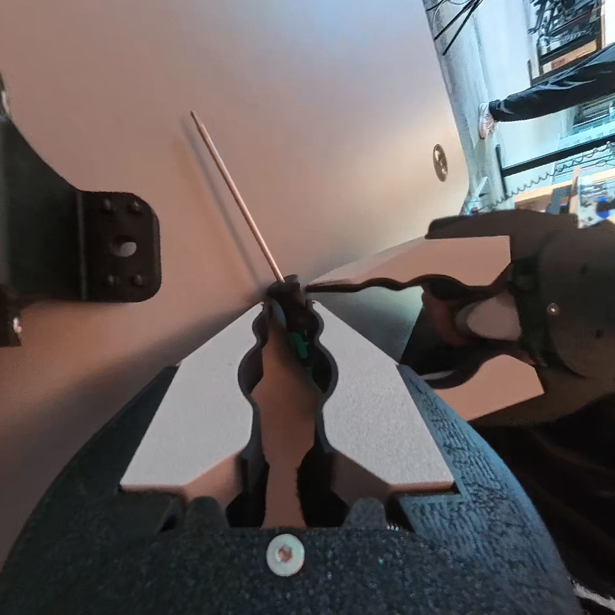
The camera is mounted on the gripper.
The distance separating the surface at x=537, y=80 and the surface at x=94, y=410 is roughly 6124 millimetres.
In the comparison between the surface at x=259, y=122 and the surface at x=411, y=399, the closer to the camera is the surface at x=411, y=399.
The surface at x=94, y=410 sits 100 millimetres from the camera.
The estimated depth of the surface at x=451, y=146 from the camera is 370 millimetres.
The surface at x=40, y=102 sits 100 millimetres from the camera.
